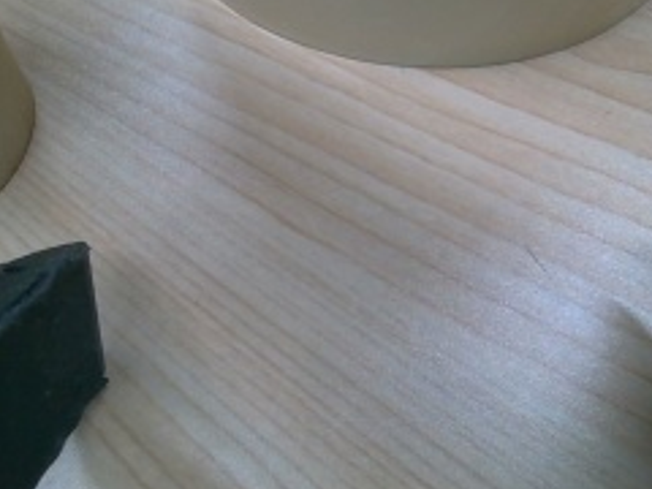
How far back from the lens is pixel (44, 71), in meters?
0.123 m.
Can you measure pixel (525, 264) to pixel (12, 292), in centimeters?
7.9 cm.
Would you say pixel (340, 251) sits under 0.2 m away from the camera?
Yes.
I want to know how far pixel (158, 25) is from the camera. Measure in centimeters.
12.8 cm.
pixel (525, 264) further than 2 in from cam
Yes.
